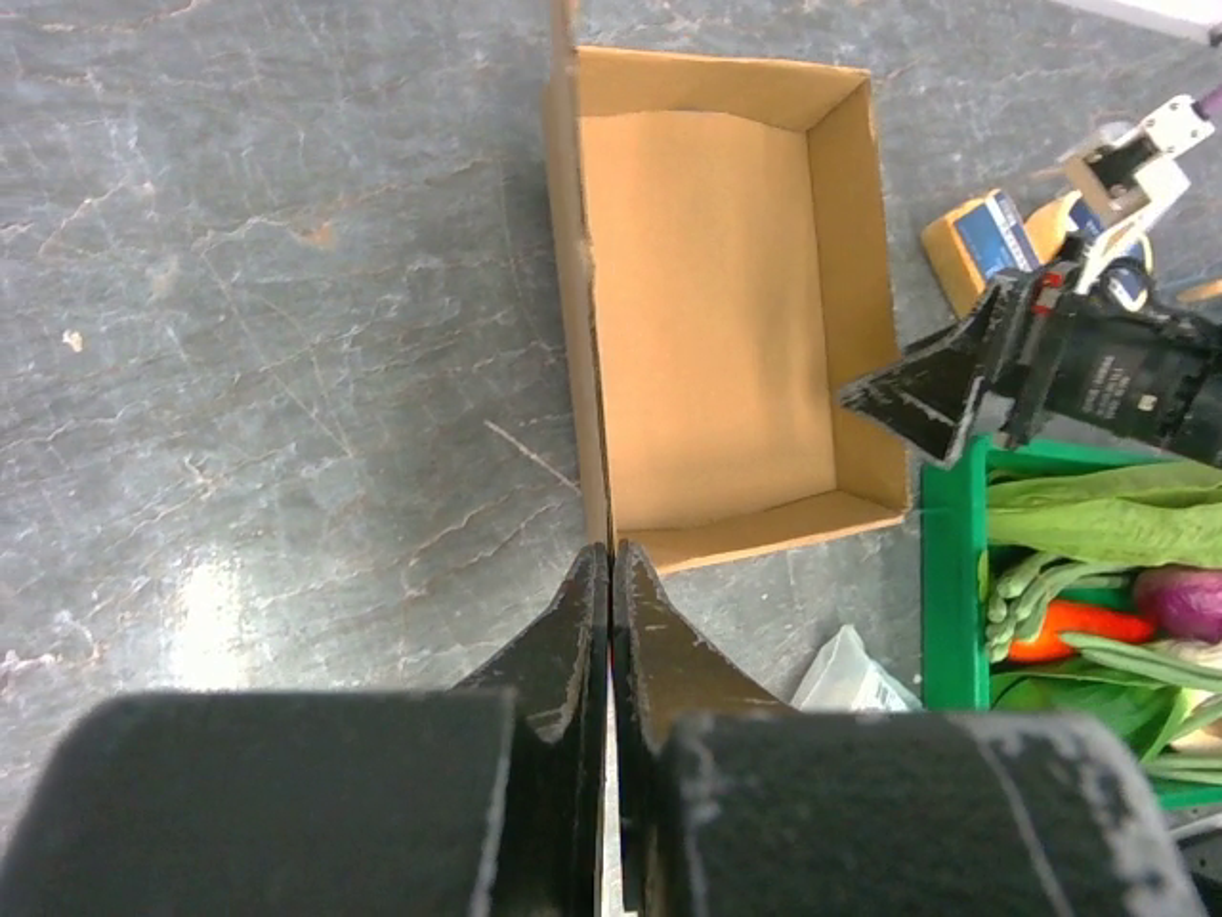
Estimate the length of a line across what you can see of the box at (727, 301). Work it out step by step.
True size ≈ 27.4 cm
Opposite edges: (701, 58), (754, 552)
Size in the image = √((754 − 701)² + (552 − 58)²) = 497 px
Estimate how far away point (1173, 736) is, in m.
0.51
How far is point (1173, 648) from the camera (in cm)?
53.8
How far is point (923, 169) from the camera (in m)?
0.57
